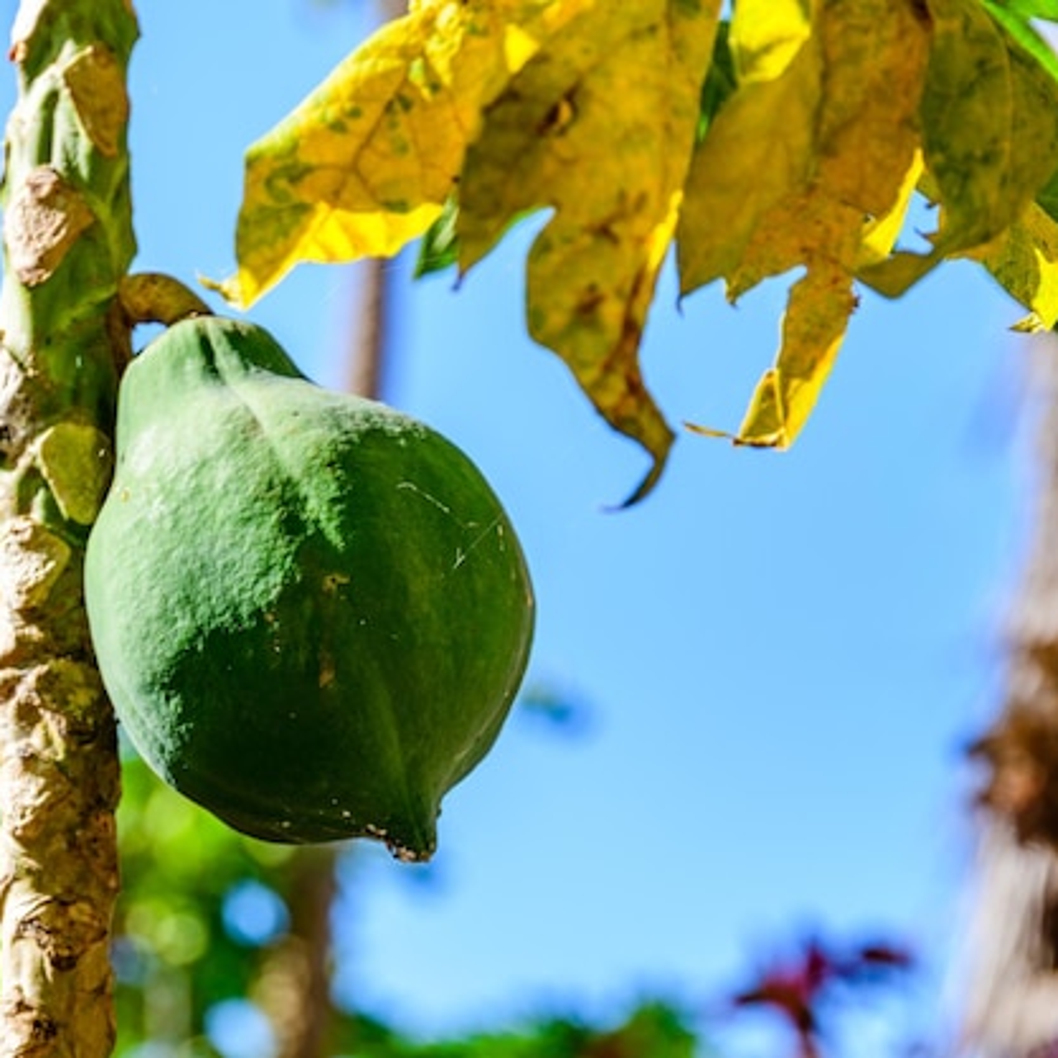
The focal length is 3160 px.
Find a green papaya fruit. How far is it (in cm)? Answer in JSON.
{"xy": [300, 597], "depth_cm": 92.9}
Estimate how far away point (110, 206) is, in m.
1.048
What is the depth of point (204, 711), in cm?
93.7
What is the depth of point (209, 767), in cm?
94.4
